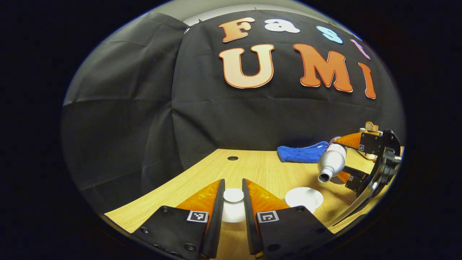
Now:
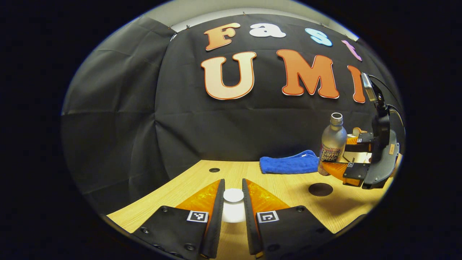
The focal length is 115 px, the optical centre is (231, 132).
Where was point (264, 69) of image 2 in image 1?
[282, 61]
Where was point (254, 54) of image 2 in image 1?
[272, 46]
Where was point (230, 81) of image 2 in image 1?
[249, 71]
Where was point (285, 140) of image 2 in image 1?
[302, 130]
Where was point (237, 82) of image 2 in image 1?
[257, 71]
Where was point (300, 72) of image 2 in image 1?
[317, 65]
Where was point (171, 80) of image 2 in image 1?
[188, 69]
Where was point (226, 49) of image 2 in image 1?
[243, 41]
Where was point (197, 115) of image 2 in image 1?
[216, 103]
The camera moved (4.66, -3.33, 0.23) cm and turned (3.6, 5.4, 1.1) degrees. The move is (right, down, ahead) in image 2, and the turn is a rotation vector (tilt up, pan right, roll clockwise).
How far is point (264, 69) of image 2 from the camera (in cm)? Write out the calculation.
Same point in image 1: (282, 61)
Lens distortion: too large to triangulate
Depth ≈ 51.9 cm
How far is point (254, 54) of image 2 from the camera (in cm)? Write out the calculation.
Same point in image 1: (272, 46)
Lens distortion: too large to triangulate
Depth ≈ 50.1 cm
